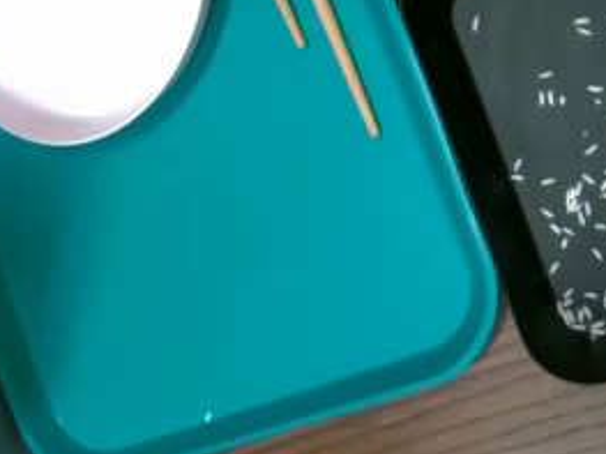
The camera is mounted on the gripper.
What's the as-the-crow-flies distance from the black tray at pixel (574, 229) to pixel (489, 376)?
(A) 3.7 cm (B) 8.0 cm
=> B
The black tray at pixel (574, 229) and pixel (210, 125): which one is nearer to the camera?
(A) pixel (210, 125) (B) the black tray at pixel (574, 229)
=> B
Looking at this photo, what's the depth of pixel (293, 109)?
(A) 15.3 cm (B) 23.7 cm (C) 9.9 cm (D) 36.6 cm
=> D
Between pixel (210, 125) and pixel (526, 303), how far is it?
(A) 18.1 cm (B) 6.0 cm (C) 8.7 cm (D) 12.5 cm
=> A
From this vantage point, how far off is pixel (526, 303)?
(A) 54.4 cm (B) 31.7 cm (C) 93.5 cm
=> B
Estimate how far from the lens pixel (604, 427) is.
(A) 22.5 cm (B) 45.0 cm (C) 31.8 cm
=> C
